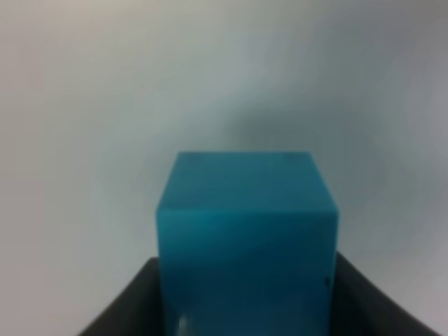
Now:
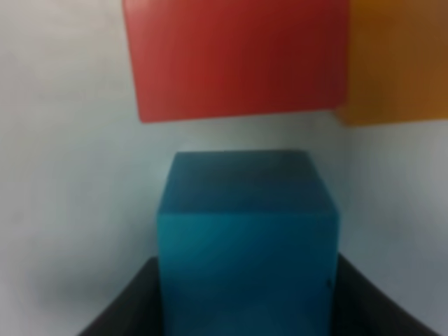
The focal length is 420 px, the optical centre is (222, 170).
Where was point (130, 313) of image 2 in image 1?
on the gripper
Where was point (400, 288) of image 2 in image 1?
out of view
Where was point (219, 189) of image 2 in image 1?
moved
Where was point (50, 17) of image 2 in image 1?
out of view
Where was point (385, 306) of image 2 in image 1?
on the gripper
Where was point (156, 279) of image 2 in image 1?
on the gripper
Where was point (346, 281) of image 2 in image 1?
on the gripper
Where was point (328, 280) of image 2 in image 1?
on the gripper
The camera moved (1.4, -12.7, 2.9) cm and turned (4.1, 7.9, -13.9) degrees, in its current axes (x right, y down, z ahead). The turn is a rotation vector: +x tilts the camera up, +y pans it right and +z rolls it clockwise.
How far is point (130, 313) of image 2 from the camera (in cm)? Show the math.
Match in image 1: it moves with the camera, so can't triangulate
Depth by eye ≈ 8.8 cm
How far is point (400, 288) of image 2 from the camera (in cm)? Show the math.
Match in image 1: out of view, so can't triangulate
Depth by eye ≈ 14.8 cm
